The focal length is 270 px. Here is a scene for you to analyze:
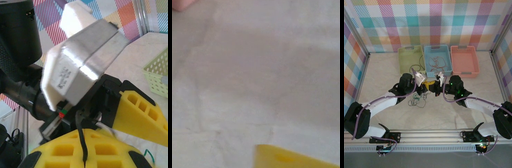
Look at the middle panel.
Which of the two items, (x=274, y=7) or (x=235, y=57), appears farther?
(x=274, y=7)

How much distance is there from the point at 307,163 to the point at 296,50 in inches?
11.61

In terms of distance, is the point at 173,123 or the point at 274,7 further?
the point at 274,7

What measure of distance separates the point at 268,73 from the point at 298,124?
68 millimetres

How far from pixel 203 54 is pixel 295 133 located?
0.14 meters

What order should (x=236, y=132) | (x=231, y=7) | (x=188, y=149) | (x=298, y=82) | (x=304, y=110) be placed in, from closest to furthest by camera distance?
1. (x=188, y=149)
2. (x=236, y=132)
3. (x=304, y=110)
4. (x=298, y=82)
5. (x=231, y=7)

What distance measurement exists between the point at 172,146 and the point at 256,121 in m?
0.09

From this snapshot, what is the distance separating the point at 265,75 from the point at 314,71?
0.211 feet

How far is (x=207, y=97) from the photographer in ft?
0.96

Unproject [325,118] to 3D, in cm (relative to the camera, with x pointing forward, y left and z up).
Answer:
(31.7, -7.3, -3.6)

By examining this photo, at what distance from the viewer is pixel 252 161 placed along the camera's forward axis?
10.56 inches

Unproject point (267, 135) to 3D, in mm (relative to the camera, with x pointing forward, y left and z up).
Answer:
(287, -11, -52)

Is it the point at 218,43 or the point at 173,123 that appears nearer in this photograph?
the point at 173,123

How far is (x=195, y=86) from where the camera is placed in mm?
297

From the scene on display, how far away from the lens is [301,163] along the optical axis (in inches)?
3.19

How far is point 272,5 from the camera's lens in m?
0.41

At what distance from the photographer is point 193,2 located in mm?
371

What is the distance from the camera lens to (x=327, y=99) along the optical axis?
332 mm

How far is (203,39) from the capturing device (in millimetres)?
337

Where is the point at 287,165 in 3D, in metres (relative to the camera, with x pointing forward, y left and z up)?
(0.079, -0.008, -0.022)

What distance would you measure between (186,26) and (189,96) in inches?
4.16

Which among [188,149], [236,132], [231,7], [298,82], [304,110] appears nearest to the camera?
[188,149]

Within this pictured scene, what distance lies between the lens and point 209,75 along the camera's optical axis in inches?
12.16
